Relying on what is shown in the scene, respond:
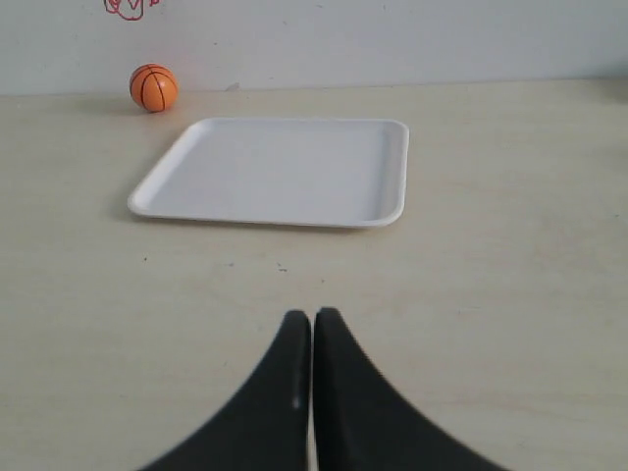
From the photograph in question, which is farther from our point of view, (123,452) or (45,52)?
(45,52)

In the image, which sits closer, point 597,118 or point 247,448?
point 247,448

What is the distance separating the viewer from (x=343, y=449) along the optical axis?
64 mm

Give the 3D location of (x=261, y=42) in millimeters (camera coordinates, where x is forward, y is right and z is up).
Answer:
(643, -68, 229)

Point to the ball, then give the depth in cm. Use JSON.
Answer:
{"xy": [153, 86], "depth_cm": 62.0}

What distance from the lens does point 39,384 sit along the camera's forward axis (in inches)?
12.47

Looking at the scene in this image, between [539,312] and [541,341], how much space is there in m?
0.025

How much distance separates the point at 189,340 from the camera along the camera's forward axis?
33.5 centimetres

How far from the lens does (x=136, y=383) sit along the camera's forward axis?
1.021ft

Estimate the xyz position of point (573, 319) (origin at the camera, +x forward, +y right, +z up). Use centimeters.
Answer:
(32.3, 17.2, -6.9)

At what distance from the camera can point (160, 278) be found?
1.272 ft

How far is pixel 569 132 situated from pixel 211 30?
452mm

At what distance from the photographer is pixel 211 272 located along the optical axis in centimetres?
38.9

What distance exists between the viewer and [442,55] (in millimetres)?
626

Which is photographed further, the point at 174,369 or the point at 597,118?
the point at 597,118

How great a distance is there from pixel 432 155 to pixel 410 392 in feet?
0.915

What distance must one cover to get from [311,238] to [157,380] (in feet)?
0.537

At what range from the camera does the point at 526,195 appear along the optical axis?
434 millimetres
